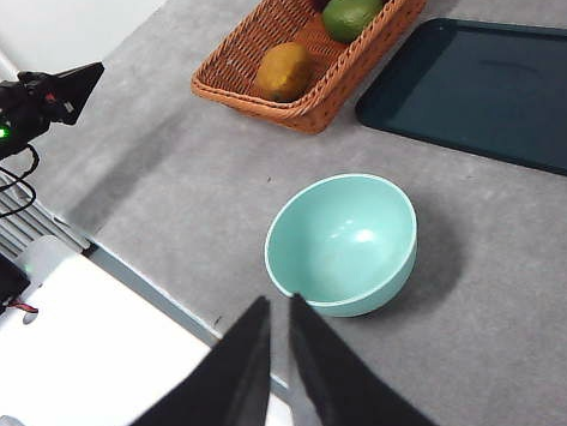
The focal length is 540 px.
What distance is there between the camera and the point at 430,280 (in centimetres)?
42.1

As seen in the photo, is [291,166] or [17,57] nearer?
[291,166]

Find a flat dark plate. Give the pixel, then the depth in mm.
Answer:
(513, 95), 491 mm

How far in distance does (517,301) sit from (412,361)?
0.275 feet

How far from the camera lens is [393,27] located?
23.00 inches

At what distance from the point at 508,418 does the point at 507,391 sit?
16 millimetres

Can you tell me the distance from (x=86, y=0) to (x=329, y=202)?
1.31 m

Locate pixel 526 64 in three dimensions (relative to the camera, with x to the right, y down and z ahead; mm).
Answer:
(229, -140, 508)

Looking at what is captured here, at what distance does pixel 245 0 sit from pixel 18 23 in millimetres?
870

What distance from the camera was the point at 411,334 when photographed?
0.40 meters

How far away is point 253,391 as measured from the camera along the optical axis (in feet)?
0.31

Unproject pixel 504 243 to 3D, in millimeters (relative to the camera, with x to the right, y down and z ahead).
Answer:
(167, 22, 415)

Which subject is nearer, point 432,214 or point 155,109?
point 432,214

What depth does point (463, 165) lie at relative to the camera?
47.4cm

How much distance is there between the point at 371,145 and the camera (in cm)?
53.1

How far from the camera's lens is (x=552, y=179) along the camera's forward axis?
1.412 ft

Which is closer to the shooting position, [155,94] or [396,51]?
[396,51]

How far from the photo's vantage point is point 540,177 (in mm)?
436

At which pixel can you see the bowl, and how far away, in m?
[342, 244], 0.469 m
